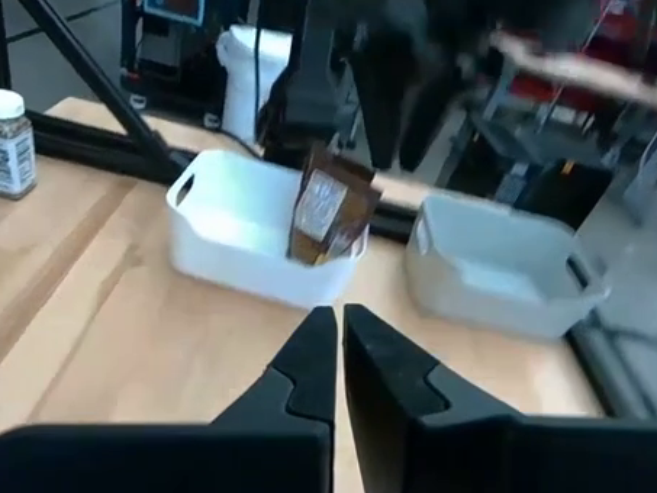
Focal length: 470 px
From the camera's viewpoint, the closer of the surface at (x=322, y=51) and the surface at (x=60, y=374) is the surface at (x=60, y=374).
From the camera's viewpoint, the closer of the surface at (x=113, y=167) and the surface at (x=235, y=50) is the surface at (x=113, y=167).
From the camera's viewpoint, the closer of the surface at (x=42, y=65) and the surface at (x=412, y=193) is the surface at (x=412, y=193).
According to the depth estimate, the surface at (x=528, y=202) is 227.8 cm from the camera.
